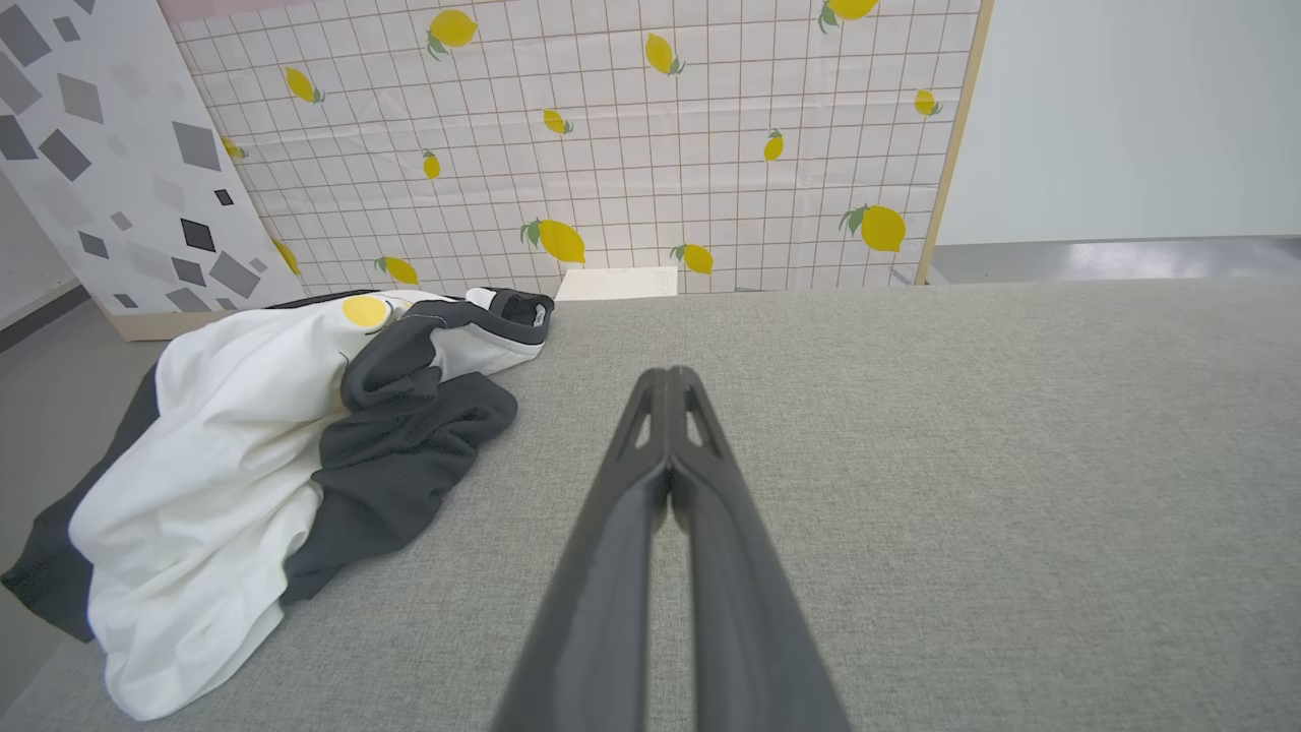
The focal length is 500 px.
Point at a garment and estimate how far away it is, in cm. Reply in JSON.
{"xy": [399, 448], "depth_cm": 26.0}
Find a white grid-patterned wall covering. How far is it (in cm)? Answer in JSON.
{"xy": [657, 179], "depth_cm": 84.4}
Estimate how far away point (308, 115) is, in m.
0.808
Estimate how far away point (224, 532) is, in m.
0.216
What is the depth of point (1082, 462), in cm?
25.5
